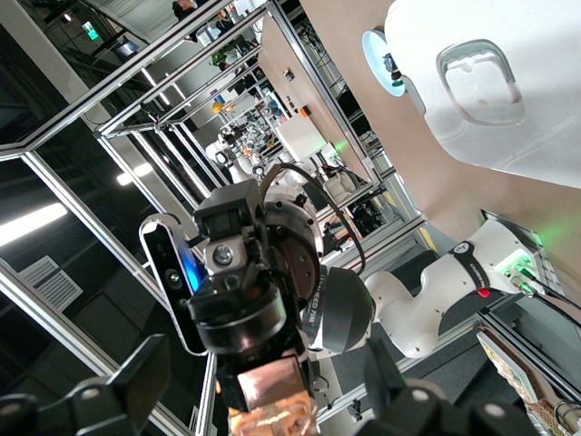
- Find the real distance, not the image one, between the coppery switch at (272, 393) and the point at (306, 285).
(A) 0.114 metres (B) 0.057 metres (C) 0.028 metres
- (A) 0.114 metres
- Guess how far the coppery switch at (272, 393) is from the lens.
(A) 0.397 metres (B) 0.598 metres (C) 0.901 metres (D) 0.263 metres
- (D) 0.263 metres
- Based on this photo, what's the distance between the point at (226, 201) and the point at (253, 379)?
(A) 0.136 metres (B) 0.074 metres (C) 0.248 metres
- (A) 0.136 metres
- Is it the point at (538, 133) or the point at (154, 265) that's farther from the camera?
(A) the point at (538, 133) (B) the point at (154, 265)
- (A) the point at (538, 133)
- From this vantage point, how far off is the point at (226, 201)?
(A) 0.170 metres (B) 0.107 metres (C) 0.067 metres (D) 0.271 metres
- (D) 0.271 metres
